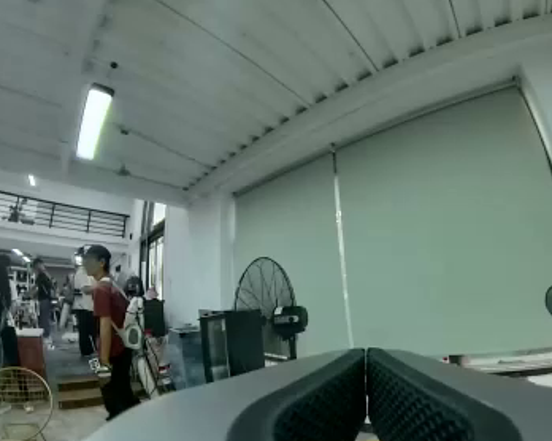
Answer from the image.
What's farther from the viewpoint: the spot at <422, 54> or the spot at <249, 110>? Format: JSON
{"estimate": "spot at <249, 110>"}
Checking: how far is the spot at <148, 322> from my camera right now, in meters? Format: JSON
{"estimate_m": 3.89}
Need depth of the spot at <330, 130> from the camera. Report lengths in meters. Format: JSON
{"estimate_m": 2.31}
Which is further into the scene, the spot at <194, 138> or the spot at <516, 127>? Format: JSON
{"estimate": "spot at <194, 138>"}
Length of the straight line joining the spot at <194, 138> and the spot at <516, 127>, in meters? Format: JSON
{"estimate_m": 3.30}
Estimate how far the spot at <330, 130> lies from the spot at <224, 278> in the physical scene. Report lengths in meters. Format: JSON
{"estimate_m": 2.36}
